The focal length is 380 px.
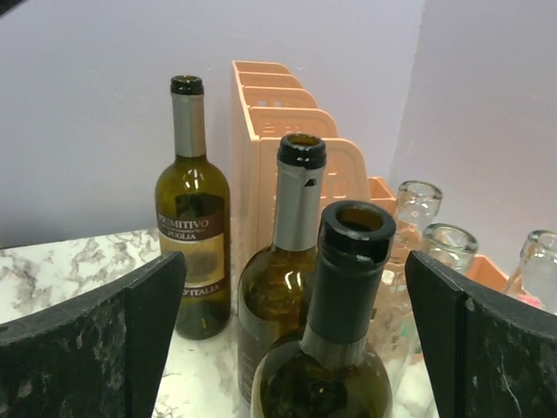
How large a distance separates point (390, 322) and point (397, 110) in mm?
600

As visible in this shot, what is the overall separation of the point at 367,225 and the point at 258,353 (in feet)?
0.51

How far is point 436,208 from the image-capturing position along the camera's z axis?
0.24m

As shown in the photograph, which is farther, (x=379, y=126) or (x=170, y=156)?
(x=379, y=126)

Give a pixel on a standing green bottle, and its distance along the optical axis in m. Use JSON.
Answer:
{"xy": [355, 261], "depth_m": 0.138}

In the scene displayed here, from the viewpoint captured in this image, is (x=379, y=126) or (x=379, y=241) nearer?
(x=379, y=241)

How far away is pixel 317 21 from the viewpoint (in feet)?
2.06

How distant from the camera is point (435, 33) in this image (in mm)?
663

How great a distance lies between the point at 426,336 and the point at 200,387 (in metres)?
0.34

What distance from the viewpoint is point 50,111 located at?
55.7cm

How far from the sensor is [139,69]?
56.9 centimetres

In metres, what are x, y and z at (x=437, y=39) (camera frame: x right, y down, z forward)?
(0.288, -0.307, 0.662)

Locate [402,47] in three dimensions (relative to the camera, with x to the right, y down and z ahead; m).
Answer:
(0.239, -0.311, 0.709)

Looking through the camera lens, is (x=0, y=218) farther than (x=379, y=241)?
Yes

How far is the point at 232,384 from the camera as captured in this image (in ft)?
1.32

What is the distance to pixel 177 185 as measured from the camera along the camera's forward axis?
0.37 meters

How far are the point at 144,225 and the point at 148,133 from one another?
165mm

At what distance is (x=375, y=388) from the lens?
173 millimetres
